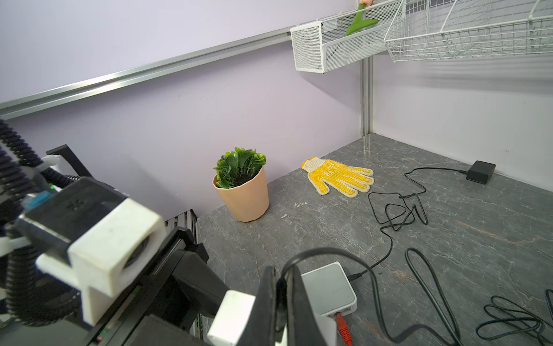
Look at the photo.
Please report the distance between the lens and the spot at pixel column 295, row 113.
~66.4 cm.
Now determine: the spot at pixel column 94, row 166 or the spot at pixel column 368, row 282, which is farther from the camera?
The spot at pixel column 94, row 166.
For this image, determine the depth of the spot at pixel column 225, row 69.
~53.1 cm.
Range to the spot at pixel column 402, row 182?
~51.3 cm.
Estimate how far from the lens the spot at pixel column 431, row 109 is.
~56.9 cm.
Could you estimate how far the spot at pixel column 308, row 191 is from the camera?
~57.2 cm.
